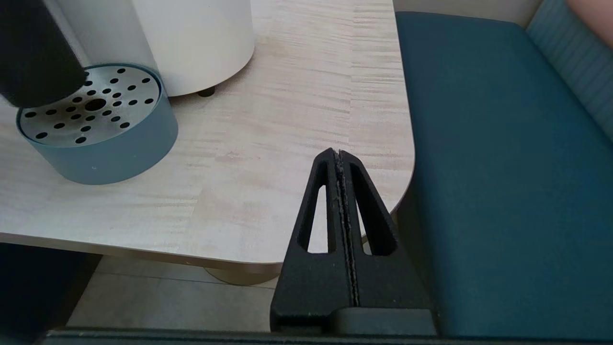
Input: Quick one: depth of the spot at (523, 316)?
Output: 48.6 cm
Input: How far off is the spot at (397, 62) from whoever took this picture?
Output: 40.3 cm
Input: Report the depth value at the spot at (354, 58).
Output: 41.3 cm
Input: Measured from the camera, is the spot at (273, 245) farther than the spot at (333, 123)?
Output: No
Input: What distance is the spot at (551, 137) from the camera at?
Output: 74.1 cm
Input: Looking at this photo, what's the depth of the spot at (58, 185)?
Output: 28.5 cm
